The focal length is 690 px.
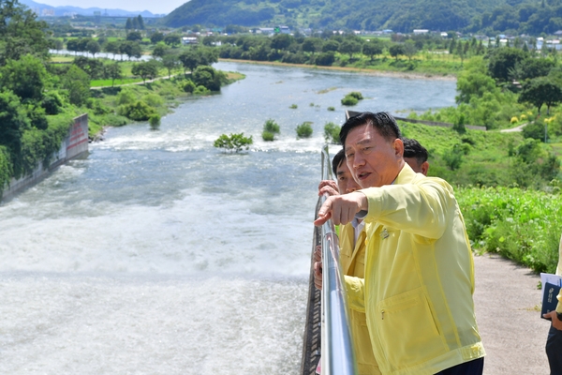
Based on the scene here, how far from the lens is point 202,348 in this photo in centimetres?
867

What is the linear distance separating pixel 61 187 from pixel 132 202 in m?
4.12

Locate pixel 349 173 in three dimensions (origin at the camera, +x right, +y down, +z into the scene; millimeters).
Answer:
(267, -53, 2686)

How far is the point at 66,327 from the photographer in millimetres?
9320

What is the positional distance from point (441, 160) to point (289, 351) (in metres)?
17.8

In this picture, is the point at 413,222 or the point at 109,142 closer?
the point at 413,222

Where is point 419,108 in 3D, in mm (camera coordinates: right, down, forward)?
(8772, -5026, 44000)

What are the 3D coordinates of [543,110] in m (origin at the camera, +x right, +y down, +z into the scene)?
(15.21, -4.47, 40.12)

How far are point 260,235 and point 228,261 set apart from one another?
6.32 feet

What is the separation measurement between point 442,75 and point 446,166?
162 ft

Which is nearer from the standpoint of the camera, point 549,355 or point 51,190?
point 549,355

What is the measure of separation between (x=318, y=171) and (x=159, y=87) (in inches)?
1230

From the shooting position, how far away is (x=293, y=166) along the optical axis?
2377cm

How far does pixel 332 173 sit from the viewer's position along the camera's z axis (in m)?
2.32

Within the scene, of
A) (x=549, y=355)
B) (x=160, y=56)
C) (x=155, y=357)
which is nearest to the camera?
(x=549, y=355)

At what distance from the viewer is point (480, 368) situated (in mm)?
1828

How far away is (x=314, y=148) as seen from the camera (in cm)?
2827

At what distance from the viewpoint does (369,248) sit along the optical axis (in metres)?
1.87

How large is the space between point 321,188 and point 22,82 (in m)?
24.7

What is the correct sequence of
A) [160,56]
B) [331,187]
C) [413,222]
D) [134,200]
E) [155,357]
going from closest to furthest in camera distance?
[413,222]
[331,187]
[155,357]
[134,200]
[160,56]

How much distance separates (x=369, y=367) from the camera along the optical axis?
7.38 ft

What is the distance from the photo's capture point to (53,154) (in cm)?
2375

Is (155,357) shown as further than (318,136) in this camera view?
No
